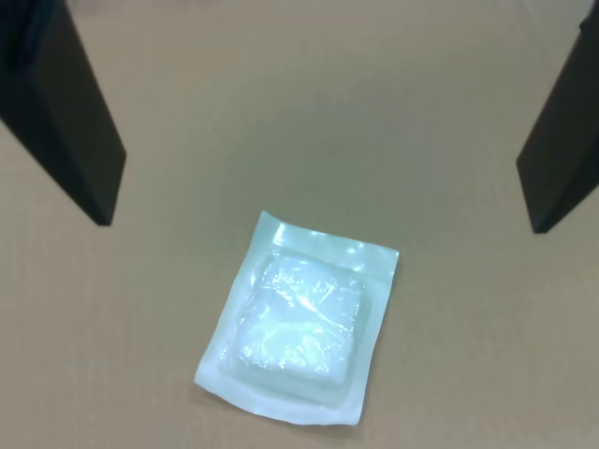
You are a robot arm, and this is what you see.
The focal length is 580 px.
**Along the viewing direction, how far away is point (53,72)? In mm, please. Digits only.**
86

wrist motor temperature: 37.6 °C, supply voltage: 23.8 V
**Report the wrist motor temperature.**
37.6 °C

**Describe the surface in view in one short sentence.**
It is a plain, flat, beige-brown surface.

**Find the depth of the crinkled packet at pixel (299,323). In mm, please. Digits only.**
234

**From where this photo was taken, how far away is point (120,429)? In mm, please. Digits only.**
238

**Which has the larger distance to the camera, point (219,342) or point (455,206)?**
point (455,206)

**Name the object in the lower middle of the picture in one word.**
Packet

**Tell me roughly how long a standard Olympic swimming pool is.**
An Olympic swimming pool is 50 metres long.

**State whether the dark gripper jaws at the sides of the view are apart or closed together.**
Apart, with a wide gap

